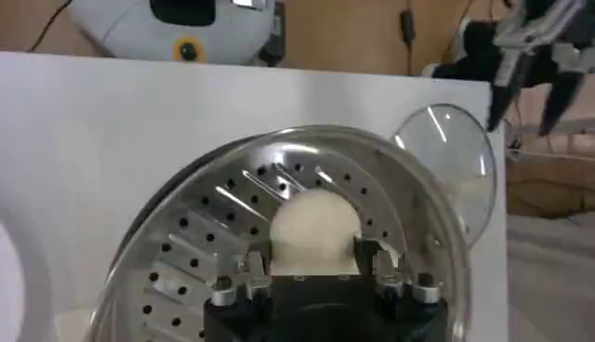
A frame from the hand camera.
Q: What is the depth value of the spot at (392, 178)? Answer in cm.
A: 29.7 cm
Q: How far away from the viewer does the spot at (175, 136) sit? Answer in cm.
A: 37.1 cm
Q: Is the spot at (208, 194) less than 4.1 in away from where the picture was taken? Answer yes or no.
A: no
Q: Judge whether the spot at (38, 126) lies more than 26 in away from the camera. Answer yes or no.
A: no
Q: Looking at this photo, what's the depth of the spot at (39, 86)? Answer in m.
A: 0.315 m
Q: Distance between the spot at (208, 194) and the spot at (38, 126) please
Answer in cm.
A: 22.6 cm
